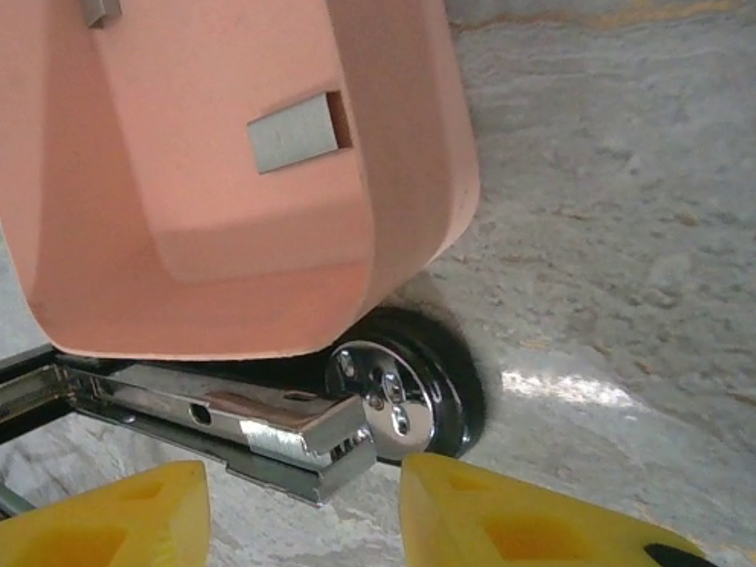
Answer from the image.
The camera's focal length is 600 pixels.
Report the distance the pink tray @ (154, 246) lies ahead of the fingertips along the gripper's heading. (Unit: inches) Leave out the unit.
4.2
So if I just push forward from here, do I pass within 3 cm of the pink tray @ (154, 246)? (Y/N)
N.
